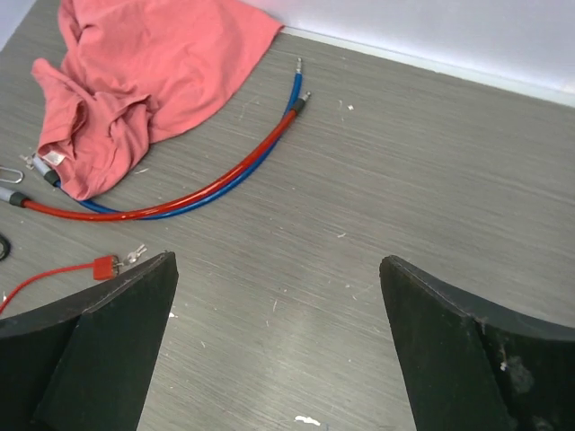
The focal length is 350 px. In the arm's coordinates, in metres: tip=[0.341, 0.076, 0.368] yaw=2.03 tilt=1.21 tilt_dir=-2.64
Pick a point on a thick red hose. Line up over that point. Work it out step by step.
Thick red hose: at (226, 179)
Spot straight below the gripper: (312, 316)
Gap right in the picture: about -0.122 m
Gap up in the picture: about 0.201 m
Picture right, in the arm's axes = (cos(yaw), sin(yaw)) = (cos(2.03), sin(2.03)) = (-0.443, 0.896)
Picture up, in the arm's axes = (-sin(yaw), cos(yaw)) = (-0.896, -0.443)
Move = gap right * picture right + gap up * picture up = -0.122 * (-0.443, 0.896) + 0.201 * (-0.896, -0.443) = (-0.126, -0.198) m
New position = tip + move = (0.341, 0.076) + (-0.126, -0.198) = (0.215, -0.122) m
Length of the move = sqrt((-0.126)^2 + (-0.198)^2) = 0.235 m
Lined up to begin with (within 0.02 m)? 0.235 >= 0.02, so no
